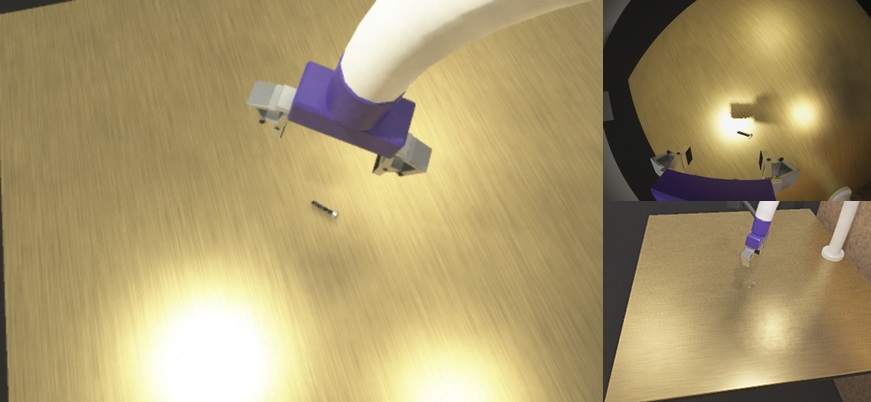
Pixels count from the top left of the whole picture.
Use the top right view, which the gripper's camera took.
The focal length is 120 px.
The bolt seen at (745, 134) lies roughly 118 mm from the fingertips.
